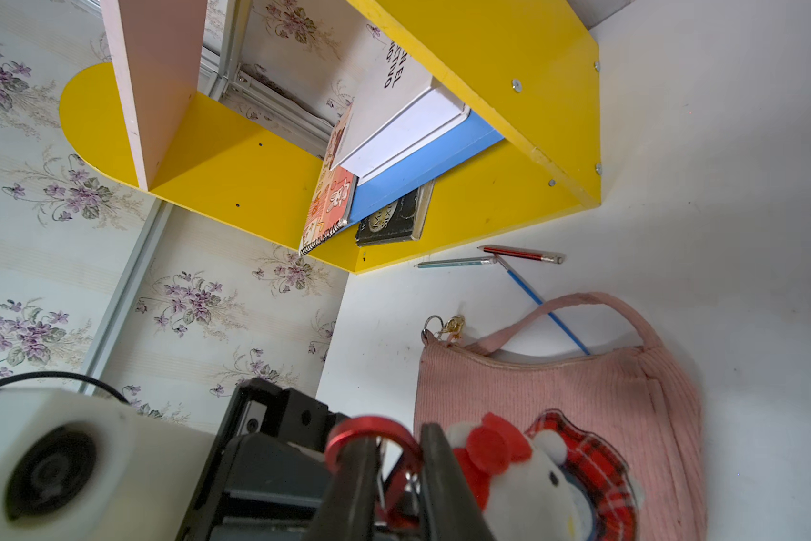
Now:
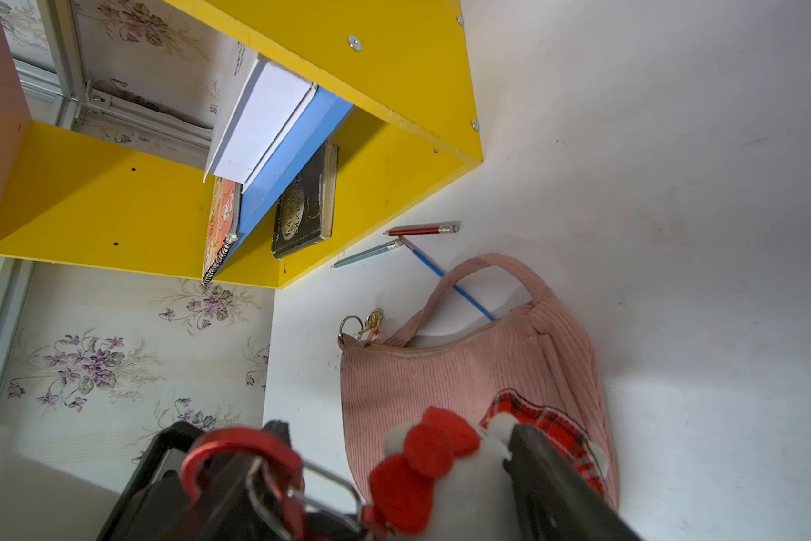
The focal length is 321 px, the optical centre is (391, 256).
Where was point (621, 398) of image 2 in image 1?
[722, 456]
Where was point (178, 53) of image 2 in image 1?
[316, 51]
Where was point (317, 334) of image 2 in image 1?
[388, 323]
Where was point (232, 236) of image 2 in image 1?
[343, 221]
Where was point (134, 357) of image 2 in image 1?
[227, 303]
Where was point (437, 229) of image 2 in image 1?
[539, 257]
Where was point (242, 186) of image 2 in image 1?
[359, 179]
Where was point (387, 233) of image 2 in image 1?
[481, 248]
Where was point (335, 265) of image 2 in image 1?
[419, 265]
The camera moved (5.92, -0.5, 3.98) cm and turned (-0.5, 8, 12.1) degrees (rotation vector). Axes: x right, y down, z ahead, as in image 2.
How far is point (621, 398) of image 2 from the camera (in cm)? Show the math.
Match in image 1: (722, 456)
Lens distortion: small, but non-square pixels can throw off triangulation
Estimated depth ≈ 18.4 cm
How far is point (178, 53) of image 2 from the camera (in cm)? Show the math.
Match in image 1: (316, 51)
Lens distortion: small, but non-square pixels can throw off triangulation
Estimated depth ≈ 53.3 cm
